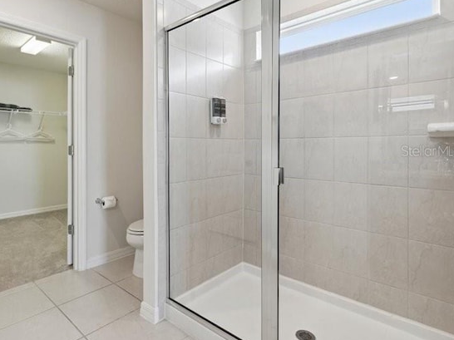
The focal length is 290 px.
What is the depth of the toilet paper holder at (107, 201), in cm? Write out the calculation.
Edge pixels: (95, 203), (117, 199)
Physical size ≈ 20.9 cm
Size in pixels = sqrt((117 - 95)^2 + (203 - 199)^2) = 22 px
Depth = focal length * physical size / size in pixels = 290 * 20.9 / 22 = 275.5 cm
